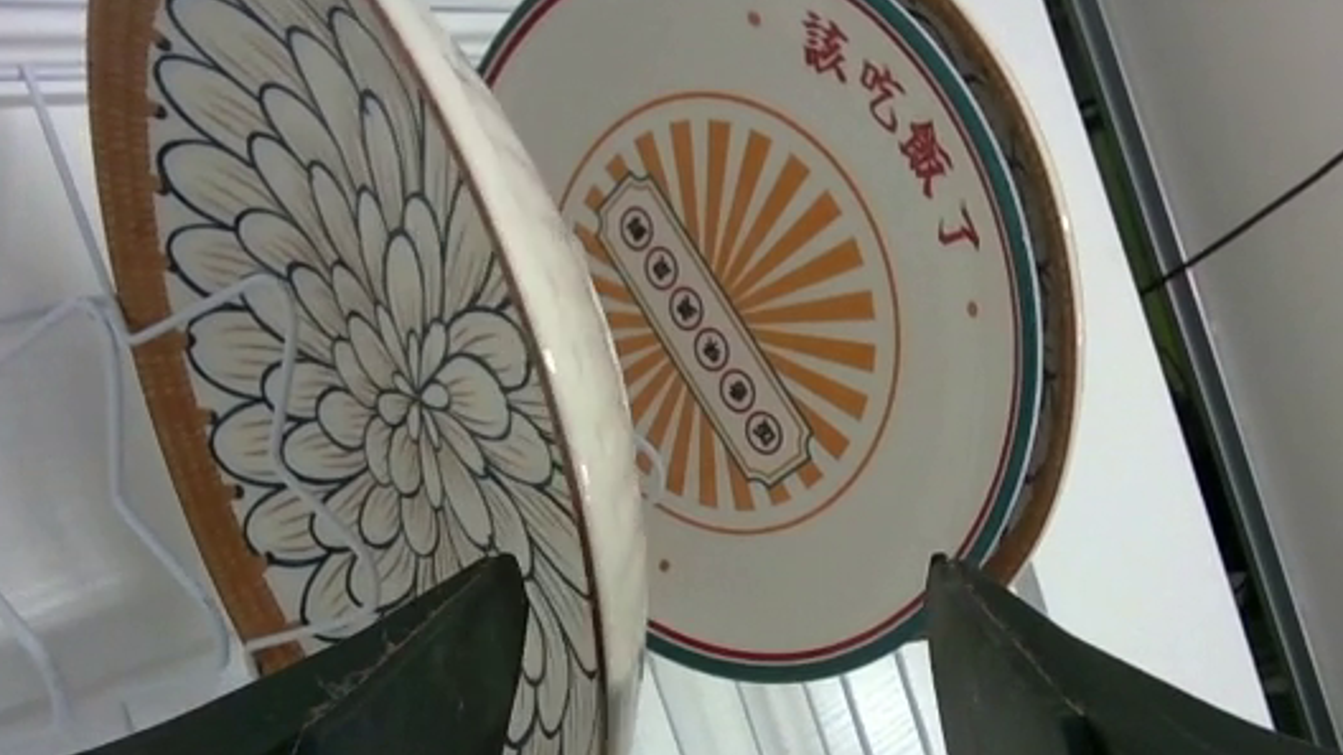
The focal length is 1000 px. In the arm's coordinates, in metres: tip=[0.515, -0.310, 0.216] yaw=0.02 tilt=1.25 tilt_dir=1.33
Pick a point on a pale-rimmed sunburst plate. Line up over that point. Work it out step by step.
Pale-rimmed sunburst plate: pixel (756, 291)
Where the gripper would land: (327, 666)
Offset right in the image ≈ 0.065 m
Offset up in the image ≈ 0.095 m
Image right, in the arm's axes = (cos(yaw), sin(yaw)) = (cos(0.02), sin(0.02)) = (1.000, 0.020)
Image up, in the arm's axes = (-sin(yaw), cos(yaw)) = (-0.020, 1.000)
Move = offset right · image right + offset up · image up = 0.065 · (1.000, 0.020) + 0.095 · (-0.020, 1.000) = (0.063, 0.096) m
Target = tip + move = (0.515, -0.310) + (0.063, 0.096) = (0.578, -0.214) m
Distance to move = √(0.063² + 0.096²) = 0.115 m
Lined up before the move (within 0.02 m)? 0.115 ≥ 0.02, so no
